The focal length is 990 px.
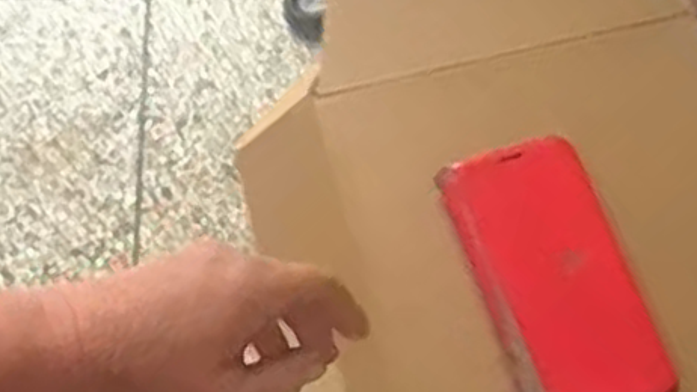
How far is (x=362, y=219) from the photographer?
608 mm

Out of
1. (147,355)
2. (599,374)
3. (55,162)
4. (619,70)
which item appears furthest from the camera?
(55,162)

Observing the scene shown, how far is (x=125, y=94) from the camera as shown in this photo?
160.1 cm

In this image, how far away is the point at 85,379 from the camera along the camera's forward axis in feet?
1.203

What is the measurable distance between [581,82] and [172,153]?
1041 mm

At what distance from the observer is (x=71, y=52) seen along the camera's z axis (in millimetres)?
1627

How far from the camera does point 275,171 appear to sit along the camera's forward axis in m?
0.629

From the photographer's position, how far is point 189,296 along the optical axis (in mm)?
393

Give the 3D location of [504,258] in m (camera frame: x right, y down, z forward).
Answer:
(0.091, 0.036, 0.582)

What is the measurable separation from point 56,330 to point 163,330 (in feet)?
0.130

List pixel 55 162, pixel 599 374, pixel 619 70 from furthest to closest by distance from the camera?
pixel 55 162 → pixel 619 70 → pixel 599 374

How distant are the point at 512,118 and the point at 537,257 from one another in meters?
0.095

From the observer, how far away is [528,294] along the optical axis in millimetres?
574

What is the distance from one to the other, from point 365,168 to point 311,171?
34 mm

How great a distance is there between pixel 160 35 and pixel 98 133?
202 mm

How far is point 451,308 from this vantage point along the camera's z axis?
0.586 metres

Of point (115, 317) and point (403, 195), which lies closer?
point (115, 317)

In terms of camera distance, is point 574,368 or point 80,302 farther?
point 574,368

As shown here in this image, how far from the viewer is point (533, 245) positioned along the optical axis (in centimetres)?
58.0

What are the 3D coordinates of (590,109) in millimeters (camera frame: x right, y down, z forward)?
(151, -54, 620)

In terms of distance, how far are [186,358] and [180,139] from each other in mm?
1223

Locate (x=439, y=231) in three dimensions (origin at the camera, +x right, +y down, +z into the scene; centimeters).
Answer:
(5.5, 2.1, 59.7)

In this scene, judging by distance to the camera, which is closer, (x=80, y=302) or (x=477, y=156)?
(x=80, y=302)
